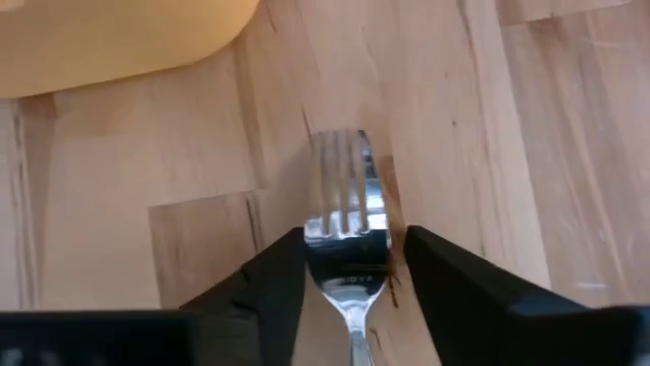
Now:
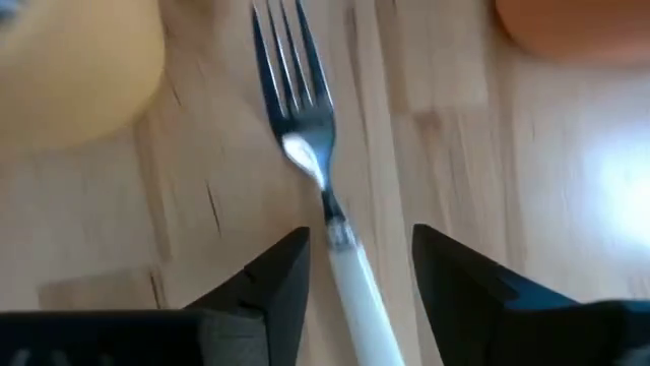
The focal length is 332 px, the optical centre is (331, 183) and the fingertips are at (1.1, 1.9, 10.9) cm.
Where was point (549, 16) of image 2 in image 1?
out of view
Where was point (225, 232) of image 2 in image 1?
[320, 154]
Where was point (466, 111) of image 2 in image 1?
[598, 12]
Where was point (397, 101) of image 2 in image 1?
[509, 14]
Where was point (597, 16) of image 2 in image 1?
out of view
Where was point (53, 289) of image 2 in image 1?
[162, 211]
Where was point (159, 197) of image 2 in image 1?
[255, 120]
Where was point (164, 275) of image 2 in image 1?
[258, 198]
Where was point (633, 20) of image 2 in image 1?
out of view
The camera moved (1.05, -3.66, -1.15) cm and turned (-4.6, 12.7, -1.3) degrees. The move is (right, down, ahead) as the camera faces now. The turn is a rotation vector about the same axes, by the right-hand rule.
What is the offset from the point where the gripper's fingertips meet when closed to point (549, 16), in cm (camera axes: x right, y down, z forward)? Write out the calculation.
Same point in image 1: out of view, so can't triangulate
Estimated depth ~ 11.1 cm
Right of the camera ~ 7.4 cm
Down from the camera ~ -5.7 cm
From the fingertips = (right, down, depth) - fingertips = (7.4, -5.7, 11.1) - (1.1, 1.9, 10.9) = (6.3, -7.6, 0.2) cm
Between the fingers? no
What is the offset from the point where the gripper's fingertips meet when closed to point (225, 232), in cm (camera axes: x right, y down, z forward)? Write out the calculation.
Same point in image 1: (320, 154)
Lens distortion: small
Without the rotation = (320, 154) rotated by (4.6, -12.7, 1.3) degrees = (245, 124)
Shift in y = 124 - 232 = -108 px
Pixels from centre = 124 - 183 = -59 px
Depth = (focal length * move down - pixels from centre * move ahead) / shift = (332 * (-3.66) - (-59) * (-1.15)) / (-108) = (-1215.12 - 67.85) / (-108) = -1282.97 / (-108) = 11.9 cm
Right of the camera = (x - centre x) * depth / focal length = (225 - 331) * 11.9 / 332 = -3.8 cm
Down from the camera = (y - centre y) * depth / focal length = (232 - 183) * 11.9 / 332 = 1.8 cm
From the fingertips = (right, down, depth) - fingertips = (-3.8, 1.8, 11.9) - (1.1, 1.9, 10.9) = (-4.9, -0.1, 1.0) cm
Between the fingers? maybe
